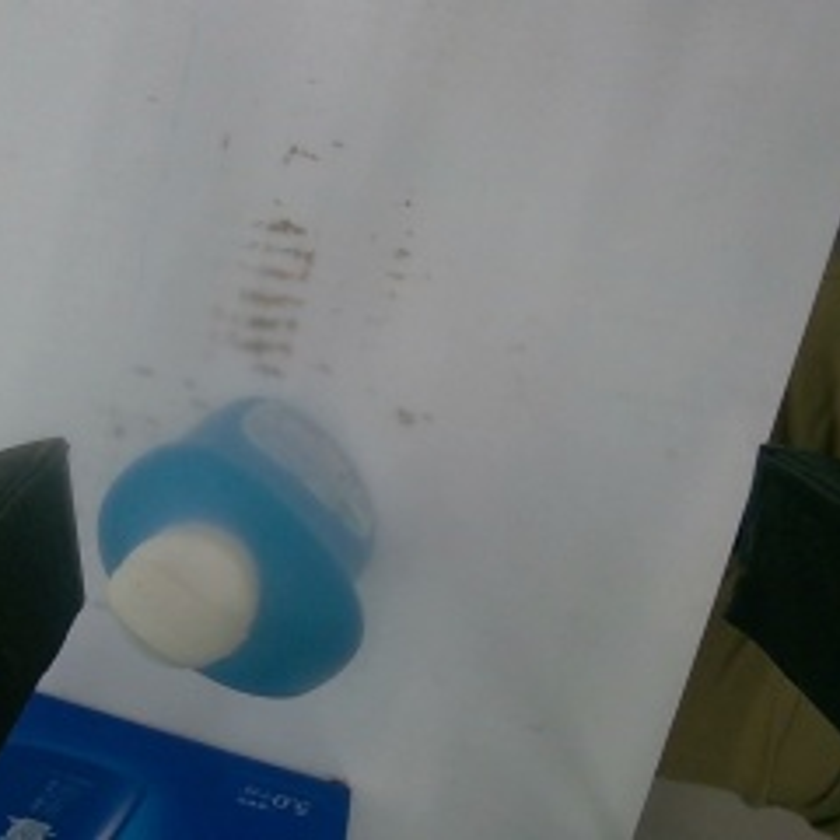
**Quick check: width of the cap @ x=183, y=596 in meters?**
0.030 metres

**distance camera the cap @ x=183, y=596
Answer in meters.**
0.171 metres

